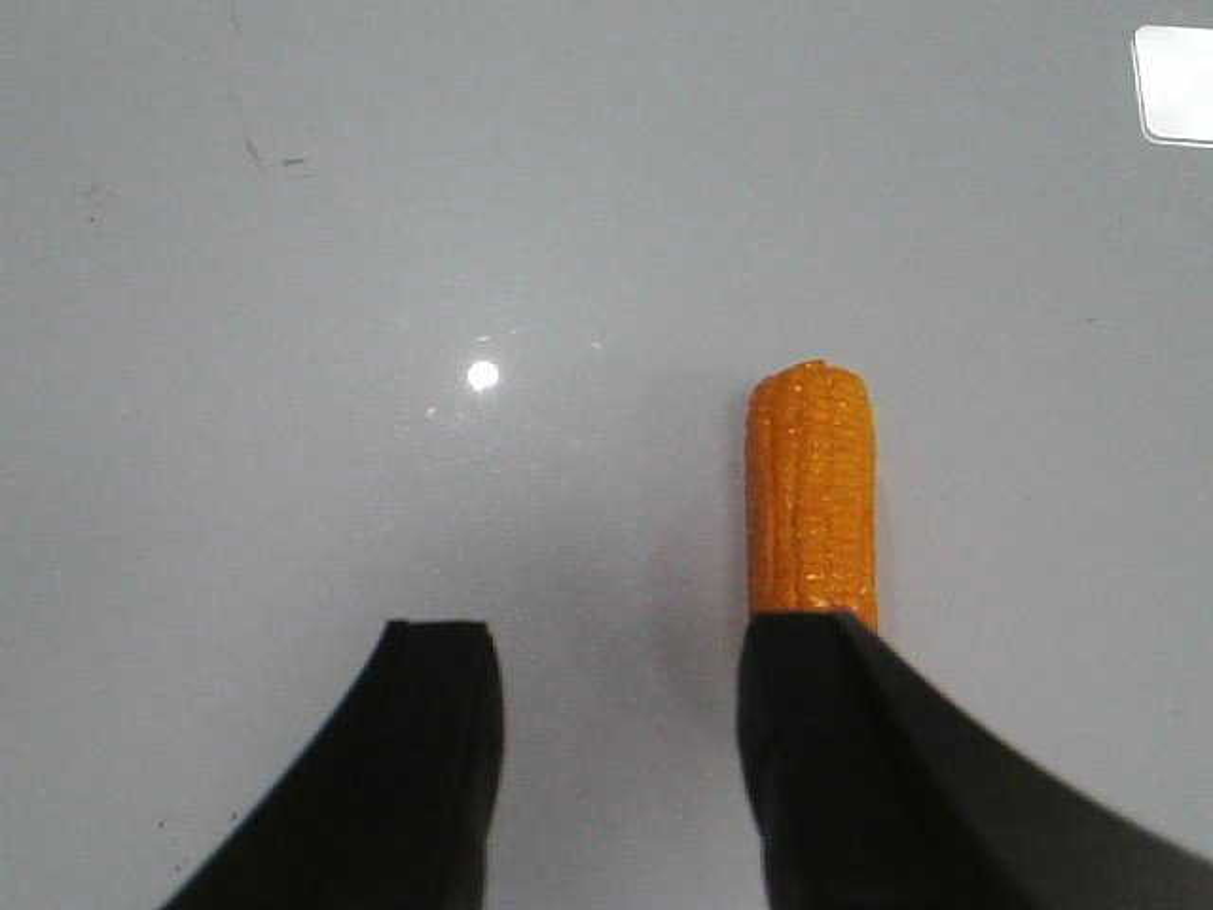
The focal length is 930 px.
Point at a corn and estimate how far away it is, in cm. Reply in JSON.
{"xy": [810, 450], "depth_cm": 30.5}
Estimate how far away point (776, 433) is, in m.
0.31
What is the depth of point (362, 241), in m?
0.41
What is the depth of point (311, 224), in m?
0.41
